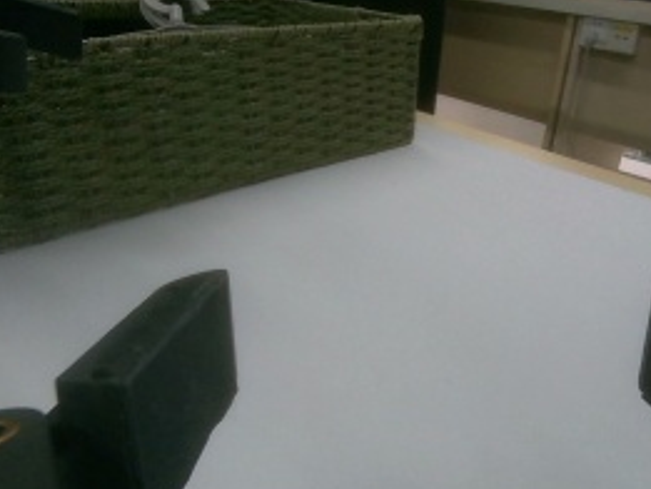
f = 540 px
### In the actual world, the basket at (198, 101) is how far from point (203, 278) in m?
Roughly 0.335 meters

### In the actual world, point (145, 405) is how far from point (490, 410) in m?
Roughly 0.195 meters

### In the actual world, point (549, 422) is how far from point (435, 370) in m?
Roughly 0.058 meters

### In the actual world, point (602, 21) is how far from point (507, 372) in m?
Roughly 1.528 meters

